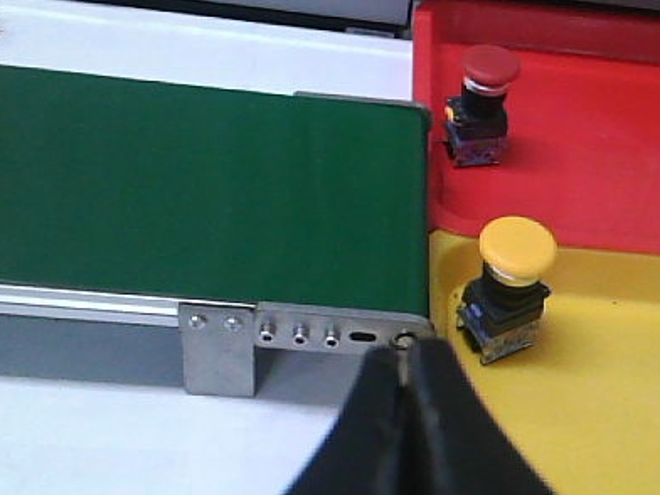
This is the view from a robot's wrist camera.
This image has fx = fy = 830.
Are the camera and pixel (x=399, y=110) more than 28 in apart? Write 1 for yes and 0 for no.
0
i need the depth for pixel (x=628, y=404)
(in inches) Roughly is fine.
Close to 17 in.
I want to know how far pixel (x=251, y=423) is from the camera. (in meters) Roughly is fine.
Roughly 0.41 m from the viewpoint.
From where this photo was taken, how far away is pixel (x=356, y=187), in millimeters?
Approximately 425 mm.
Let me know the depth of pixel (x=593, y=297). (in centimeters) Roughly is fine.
The depth is 47 cm.
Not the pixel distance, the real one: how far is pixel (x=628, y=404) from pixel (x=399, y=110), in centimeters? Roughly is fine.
That's roughly 20 cm.
